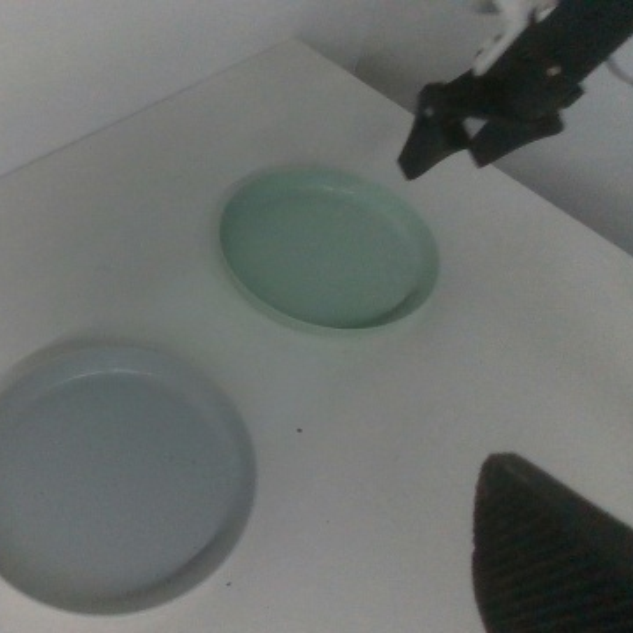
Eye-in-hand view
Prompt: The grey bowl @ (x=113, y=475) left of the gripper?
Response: Yes.

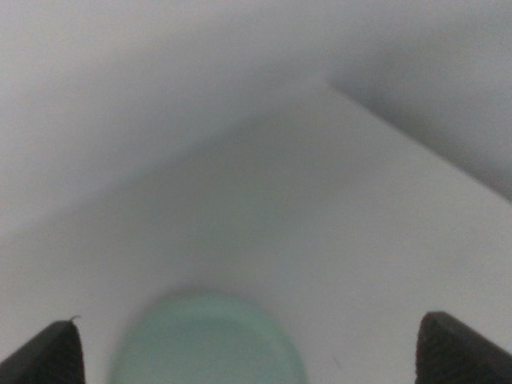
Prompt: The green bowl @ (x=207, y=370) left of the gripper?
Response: Yes.

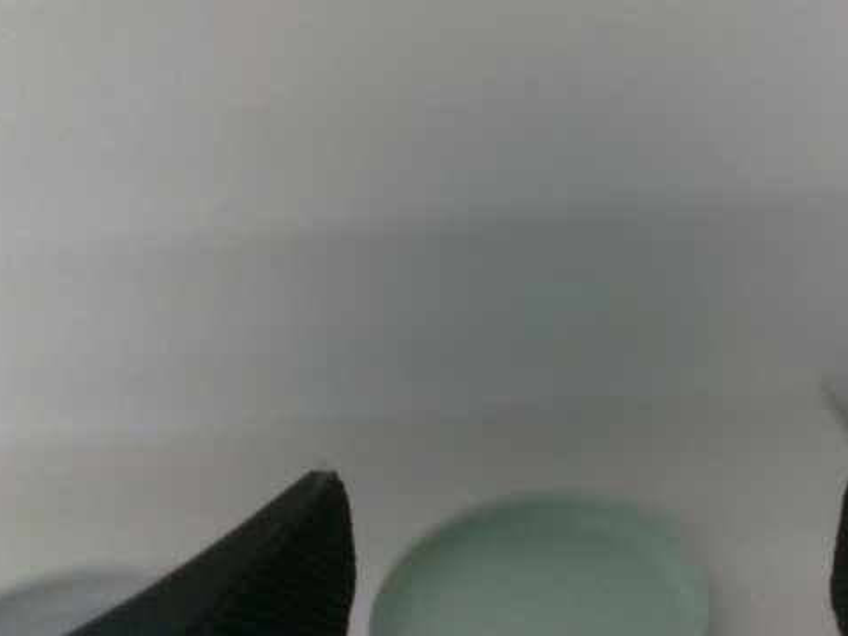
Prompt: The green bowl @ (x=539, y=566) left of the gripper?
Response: Yes.

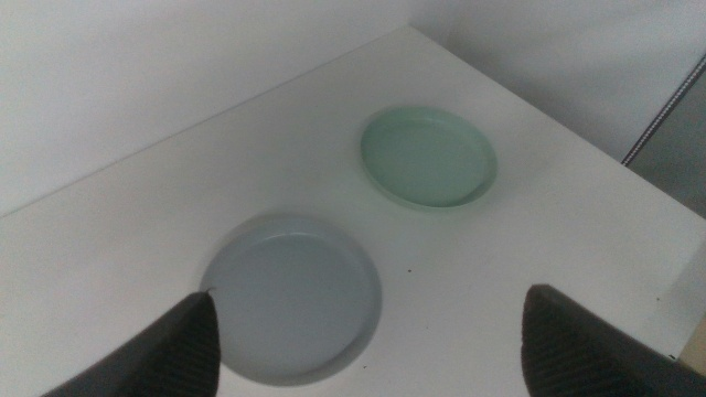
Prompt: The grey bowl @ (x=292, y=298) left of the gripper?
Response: Yes.

